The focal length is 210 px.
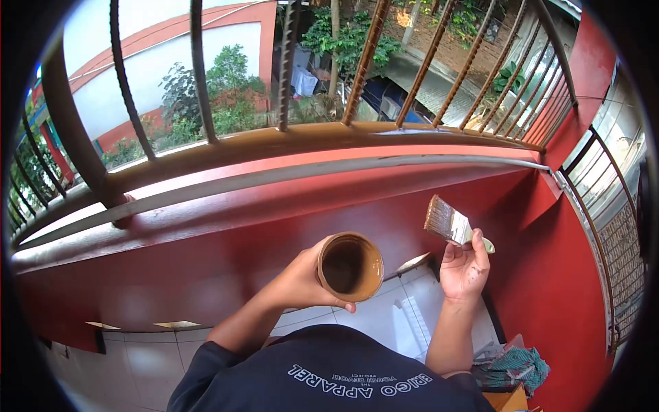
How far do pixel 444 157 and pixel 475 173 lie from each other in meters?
0.158

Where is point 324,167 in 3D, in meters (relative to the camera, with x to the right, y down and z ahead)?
(-0.010, -0.067, 0.327)

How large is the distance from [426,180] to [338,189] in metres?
0.201

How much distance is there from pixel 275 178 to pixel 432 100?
6.334 meters

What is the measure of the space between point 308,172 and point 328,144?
0.056m

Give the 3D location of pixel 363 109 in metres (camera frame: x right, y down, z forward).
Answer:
(1.122, -3.495, 6.693)

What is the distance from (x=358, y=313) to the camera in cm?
137.5

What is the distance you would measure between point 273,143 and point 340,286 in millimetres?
233

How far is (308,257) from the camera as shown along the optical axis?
27.6cm

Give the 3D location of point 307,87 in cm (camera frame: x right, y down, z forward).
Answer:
(-79.4, -413.1, 624.8)

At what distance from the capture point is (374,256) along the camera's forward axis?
276mm

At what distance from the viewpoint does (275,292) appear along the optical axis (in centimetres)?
27.0

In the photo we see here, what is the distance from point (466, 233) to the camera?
272mm

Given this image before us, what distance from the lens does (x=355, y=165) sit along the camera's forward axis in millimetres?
341

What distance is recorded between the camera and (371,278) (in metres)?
0.272

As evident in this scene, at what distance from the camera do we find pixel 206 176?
286 mm

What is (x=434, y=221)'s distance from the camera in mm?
258

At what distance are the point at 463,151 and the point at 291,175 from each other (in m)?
0.443
